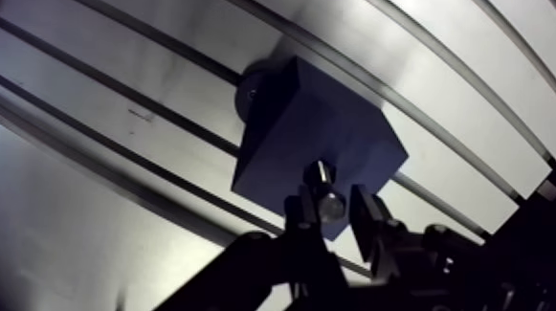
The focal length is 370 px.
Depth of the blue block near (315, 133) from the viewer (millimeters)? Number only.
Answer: 193
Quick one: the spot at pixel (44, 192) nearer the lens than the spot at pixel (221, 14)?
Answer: no
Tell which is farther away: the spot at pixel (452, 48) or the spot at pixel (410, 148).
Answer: spot at pixel (410, 148)
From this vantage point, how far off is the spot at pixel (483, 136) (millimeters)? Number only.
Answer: 268
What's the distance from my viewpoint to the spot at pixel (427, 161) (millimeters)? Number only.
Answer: 280
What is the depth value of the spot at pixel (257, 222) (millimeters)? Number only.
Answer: 316
